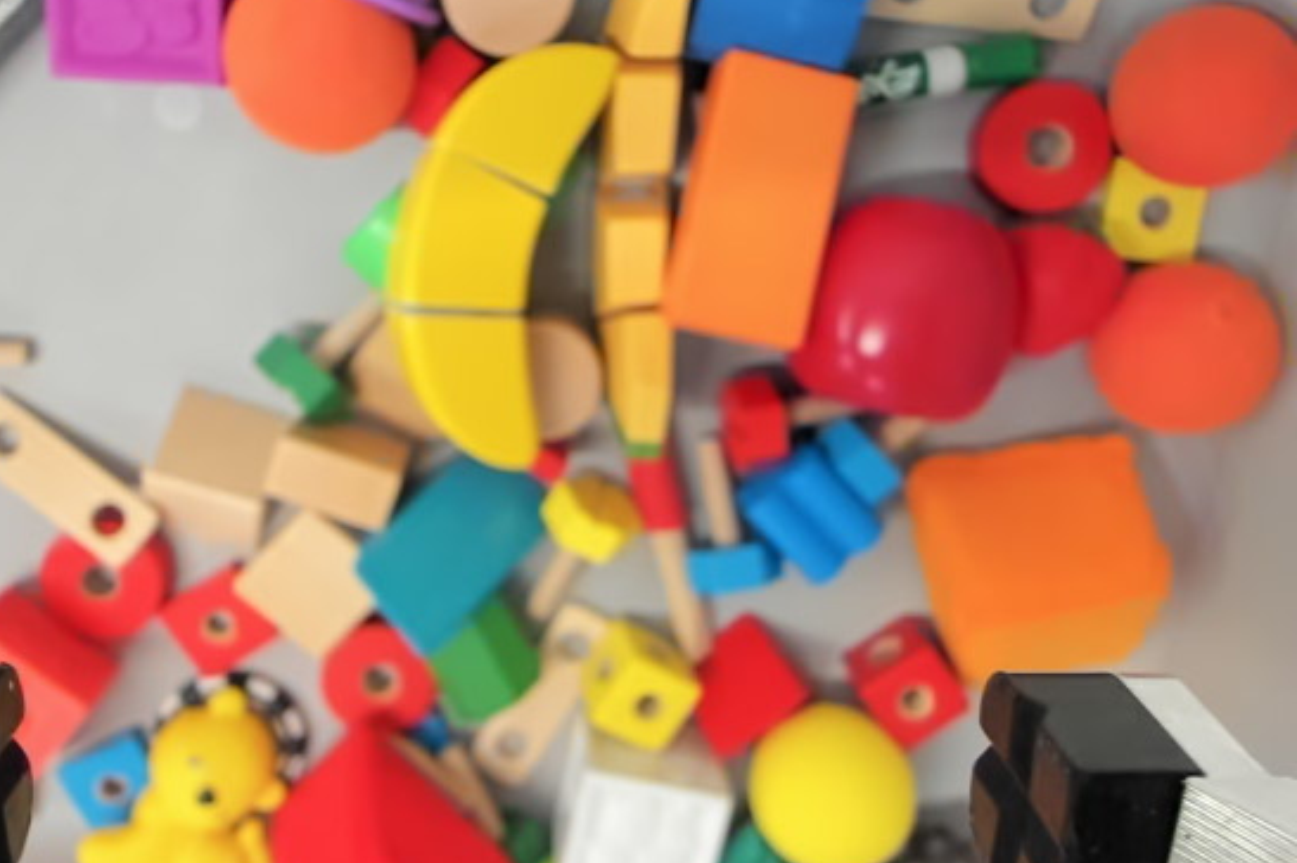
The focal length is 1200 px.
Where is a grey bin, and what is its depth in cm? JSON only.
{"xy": [160, 240], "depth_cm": 45.2}
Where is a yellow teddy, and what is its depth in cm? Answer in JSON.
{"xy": [195, 804], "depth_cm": 45.9}
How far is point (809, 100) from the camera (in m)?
0.392
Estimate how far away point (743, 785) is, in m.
0.502
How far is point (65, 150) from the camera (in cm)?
44.5
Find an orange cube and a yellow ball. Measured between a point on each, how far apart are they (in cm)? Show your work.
Orange cube: at (1037, 553), depth ≈ 44.5 cm
Yellow ball: at (831, 788), depth ≈ 44.7 cm
Gap in the image plane ≈ 11.6 cm
Depth gap = 44.7 - 44.5 = 0.2 cm
Straight-line distance = sqrt(gap in the image plane^2 + depth gap^2) = sqrt(11.6^2 + 0.2^2) = 11.6 cm
